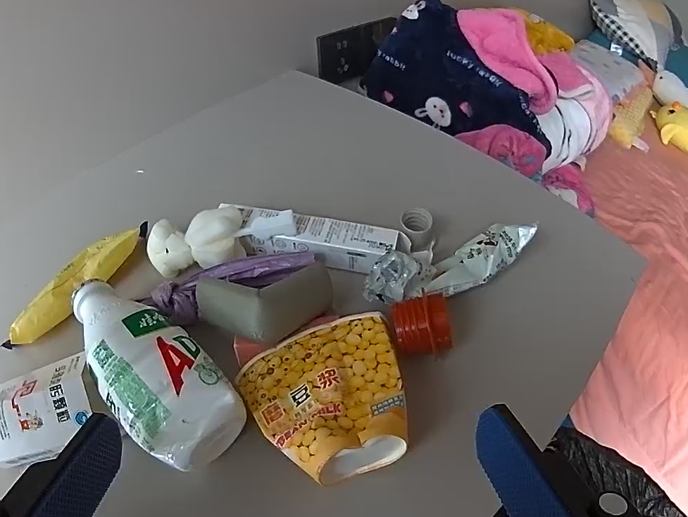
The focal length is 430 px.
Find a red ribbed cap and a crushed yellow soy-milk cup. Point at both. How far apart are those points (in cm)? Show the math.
Red ribbed cap: pixel (425, 323), depth ≈ 24.3 cm
Crushed yellow soy-milk cup: pixel (334, 390), depth ≈ 22.3 cm
Offset across the image ≈ 6.4 cm
Depth offset = 24.3 - 22.3 = 2.0 cm
Total distance = √(offset across the image² + depth offset²) = √(6.4² + 2.0²) = 6.7 cm
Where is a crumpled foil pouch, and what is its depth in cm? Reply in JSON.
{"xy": [467, 252], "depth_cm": 30.3}
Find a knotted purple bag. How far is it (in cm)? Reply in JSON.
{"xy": [178, 301], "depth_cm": 27.6}
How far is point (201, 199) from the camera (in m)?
0.38
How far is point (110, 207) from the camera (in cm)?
38.8
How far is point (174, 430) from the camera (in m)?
0.21
